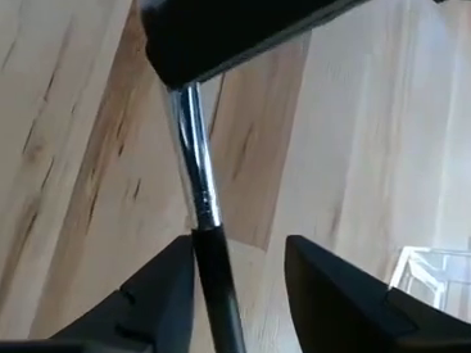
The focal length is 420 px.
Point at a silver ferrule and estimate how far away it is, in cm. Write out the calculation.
Pixel: (182, 102)
Edges: (181, 89), (205, 228)
Size in the image = sqrt((205 - 181)^2 + (228 - 89)^2) = 141 px
True size ≈ 3.2 cm
Depth = focal length * true size / size in the image = 420 * 3.2 / 141 = 9.5 cm
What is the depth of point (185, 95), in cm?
9.0
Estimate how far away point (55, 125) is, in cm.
13.4
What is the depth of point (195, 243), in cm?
9.7
